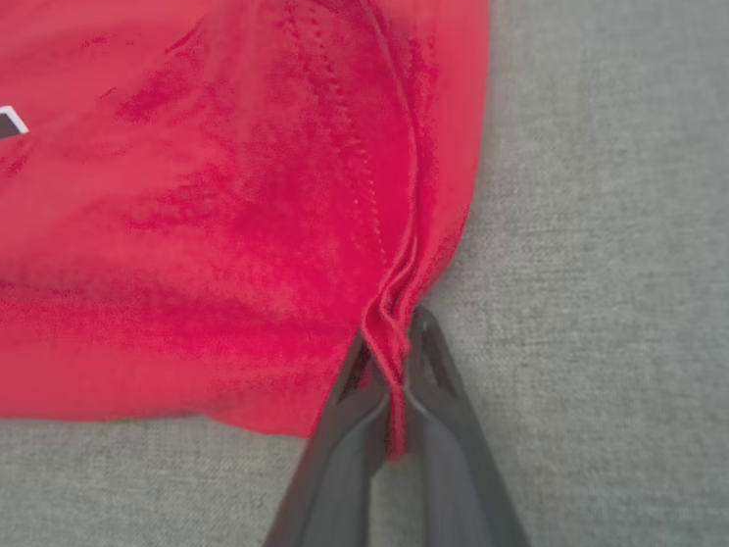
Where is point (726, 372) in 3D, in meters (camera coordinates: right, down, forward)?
(0.065, 0.018, 0.082)

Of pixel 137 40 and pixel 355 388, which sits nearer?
pixel 355 388

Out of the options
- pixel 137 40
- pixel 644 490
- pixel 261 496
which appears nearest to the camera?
pixel 644 490

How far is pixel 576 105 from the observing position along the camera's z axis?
105 millimetres

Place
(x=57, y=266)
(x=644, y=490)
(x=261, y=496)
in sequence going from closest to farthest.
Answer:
(x=644, y=490) → (x=261, y=496) → (x=57, y=266)

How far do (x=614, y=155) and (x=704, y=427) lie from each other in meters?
0.055

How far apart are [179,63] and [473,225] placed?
0.313 ft

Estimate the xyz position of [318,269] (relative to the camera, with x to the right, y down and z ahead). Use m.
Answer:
(-0.010, -0.001, 0.108)

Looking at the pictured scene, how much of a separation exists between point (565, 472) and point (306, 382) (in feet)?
0.177

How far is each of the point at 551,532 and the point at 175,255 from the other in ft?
0.332

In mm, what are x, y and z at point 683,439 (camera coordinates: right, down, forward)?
(57, 30, 82)

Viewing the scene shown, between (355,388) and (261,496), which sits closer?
(355,388)

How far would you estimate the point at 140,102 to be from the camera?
0.141 metres

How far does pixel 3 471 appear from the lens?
0.132 metres

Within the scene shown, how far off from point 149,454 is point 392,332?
0.070 meters

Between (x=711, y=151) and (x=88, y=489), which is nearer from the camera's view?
(x=711, y=151)

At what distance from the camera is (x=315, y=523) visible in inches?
2.38

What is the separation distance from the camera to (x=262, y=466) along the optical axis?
10.7cm

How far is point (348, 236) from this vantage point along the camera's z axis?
0.359 feet

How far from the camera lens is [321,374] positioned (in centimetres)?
10.2

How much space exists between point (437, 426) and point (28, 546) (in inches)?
4.69

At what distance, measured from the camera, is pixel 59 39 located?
0.541 ft

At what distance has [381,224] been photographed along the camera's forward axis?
0.108 meters
